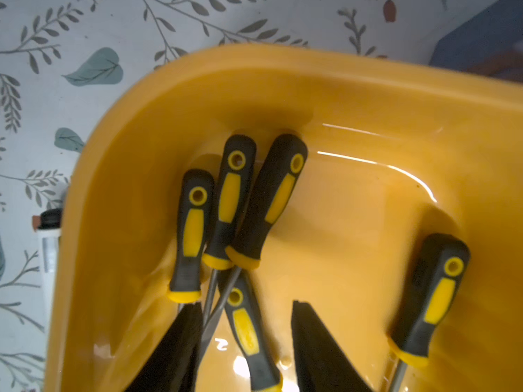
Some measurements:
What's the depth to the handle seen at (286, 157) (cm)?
I'd say 10.3 cm.
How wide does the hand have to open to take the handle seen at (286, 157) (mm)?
Best guess: 16 mm.
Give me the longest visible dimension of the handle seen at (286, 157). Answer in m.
around 0.060 m
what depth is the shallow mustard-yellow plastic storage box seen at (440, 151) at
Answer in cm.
About 10.2 cm from the camera.
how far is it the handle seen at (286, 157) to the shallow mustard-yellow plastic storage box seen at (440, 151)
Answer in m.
About 0.067 m apart.
